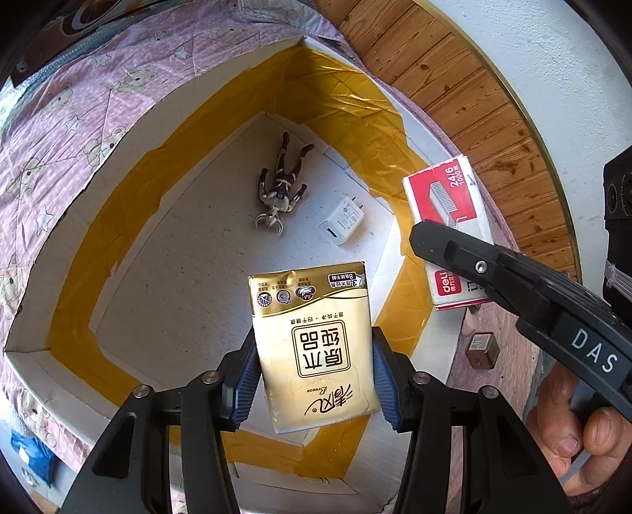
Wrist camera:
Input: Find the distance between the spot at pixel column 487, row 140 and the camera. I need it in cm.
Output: About 39.8 cm from the camera.
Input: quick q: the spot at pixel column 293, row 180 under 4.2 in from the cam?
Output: no
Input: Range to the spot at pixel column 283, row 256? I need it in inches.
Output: It's 9.1 in away.
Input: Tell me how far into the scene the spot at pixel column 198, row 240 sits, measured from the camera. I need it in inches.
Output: 7.7 in or so.
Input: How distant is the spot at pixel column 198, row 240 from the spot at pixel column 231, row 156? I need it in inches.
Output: They're about 3.8 in apart.
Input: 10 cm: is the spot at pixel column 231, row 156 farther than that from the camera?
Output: yes
